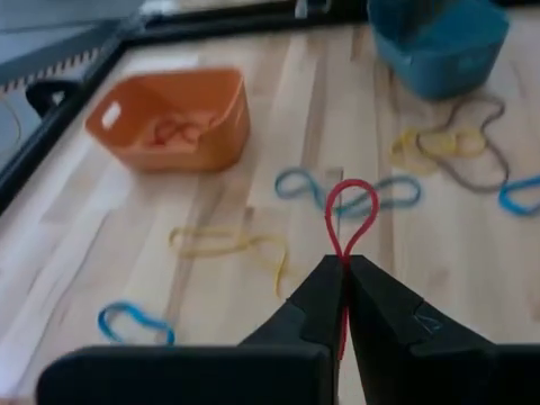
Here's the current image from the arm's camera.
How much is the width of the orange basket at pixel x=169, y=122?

From the image, the width of the orange basket at pixel x=169, y=122 is estimated at 161 millimeters.

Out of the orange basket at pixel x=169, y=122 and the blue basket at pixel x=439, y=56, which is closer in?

Comparing how far the orange basket at pixel x=169, y=122 and the blue basket at pixel x=439, y=56 are from the camera, the nearer is the blue basket.

